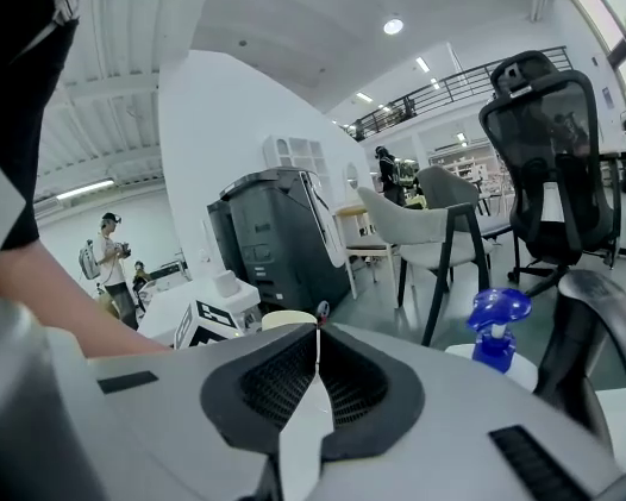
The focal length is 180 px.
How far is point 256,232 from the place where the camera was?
43.69 inches

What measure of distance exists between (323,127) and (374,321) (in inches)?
143.72

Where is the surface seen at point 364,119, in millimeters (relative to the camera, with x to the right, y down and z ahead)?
(1878, -4744, 5468)

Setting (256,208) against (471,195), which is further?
(256,208)

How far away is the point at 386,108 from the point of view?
4654 millimetres

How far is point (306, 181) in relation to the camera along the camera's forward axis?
47.70 inches

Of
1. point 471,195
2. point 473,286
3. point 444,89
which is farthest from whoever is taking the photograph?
point 444,89

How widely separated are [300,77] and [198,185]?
20.568 ft

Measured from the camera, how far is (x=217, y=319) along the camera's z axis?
0.659 feet

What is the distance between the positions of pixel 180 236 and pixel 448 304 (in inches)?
71.04

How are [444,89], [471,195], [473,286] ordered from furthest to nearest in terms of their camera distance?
[444,89] > [473,286] > [471,195]

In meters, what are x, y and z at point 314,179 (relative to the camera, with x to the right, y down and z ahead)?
(0.012, -0.545, 1.312)

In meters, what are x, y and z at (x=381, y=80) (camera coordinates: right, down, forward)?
(2.247, -5.578, 4.267)

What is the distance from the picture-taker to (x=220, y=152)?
1896 millimetres

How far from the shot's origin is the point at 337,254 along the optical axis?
1.375 metres

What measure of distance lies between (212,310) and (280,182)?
3.088 ft

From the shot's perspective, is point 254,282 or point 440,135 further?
point 440,135

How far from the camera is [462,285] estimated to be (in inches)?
40.92

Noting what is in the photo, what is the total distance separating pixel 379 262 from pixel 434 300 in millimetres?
1305

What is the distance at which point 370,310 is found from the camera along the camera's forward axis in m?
1.142

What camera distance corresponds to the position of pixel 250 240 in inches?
46.11

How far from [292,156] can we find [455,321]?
262.7 centimetres

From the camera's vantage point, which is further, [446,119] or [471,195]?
[446,119]
